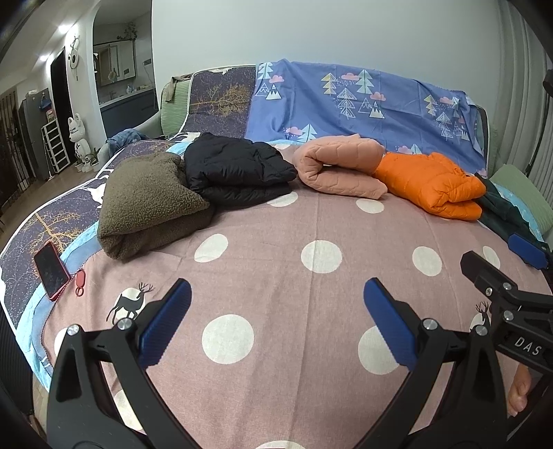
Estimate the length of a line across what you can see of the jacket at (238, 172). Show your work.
True size ~ 22.8 cm
Endpoints: (184, 164), (289, 181)
Size in pixels = sqrt((289 - 184)**2 + (181 - 164)**2) = 106 px
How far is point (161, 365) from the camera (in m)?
0.18
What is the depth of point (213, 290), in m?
0.28
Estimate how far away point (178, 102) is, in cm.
114.6
